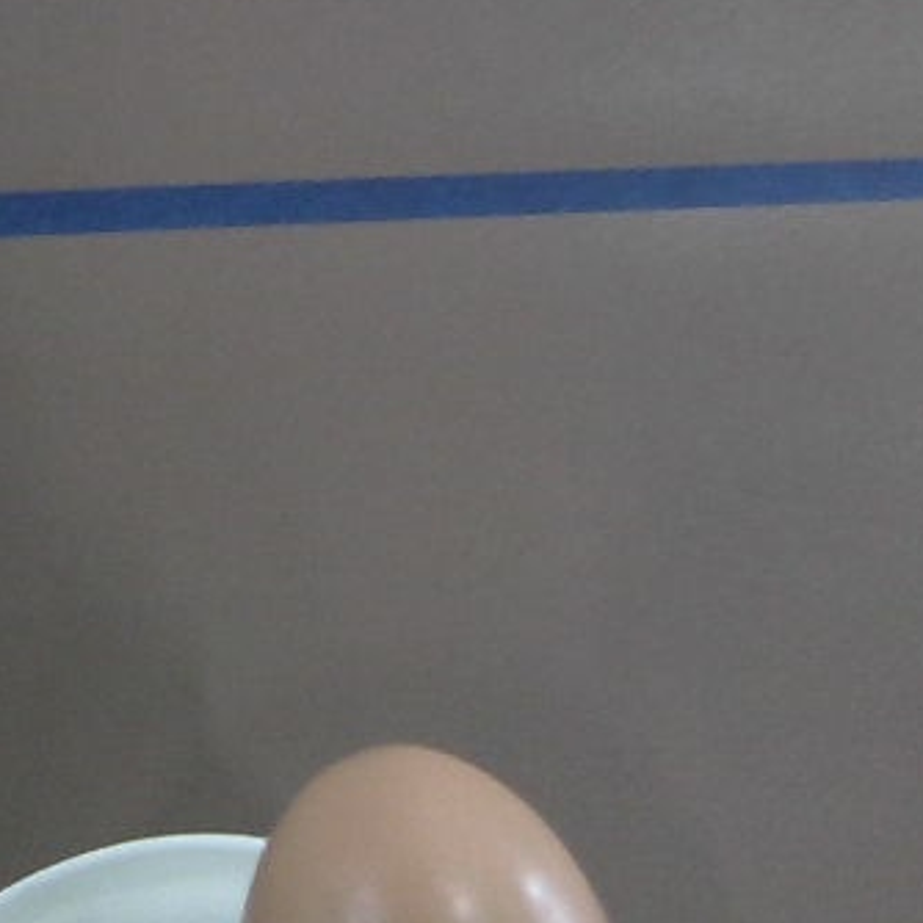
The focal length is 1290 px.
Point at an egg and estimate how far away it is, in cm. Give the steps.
Pixel: (407, 866)
Edges: (261, 860), (573, 860)
Span in the image = 573 − 261 = 312 px
Physical span ≈ 4.1 cm
Depth = focal length × physical span / span in the image = 1290 × 4.1 / 312 = 17.0 cm
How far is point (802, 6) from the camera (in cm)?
30.3
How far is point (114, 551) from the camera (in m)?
0.252
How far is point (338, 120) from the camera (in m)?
0.283
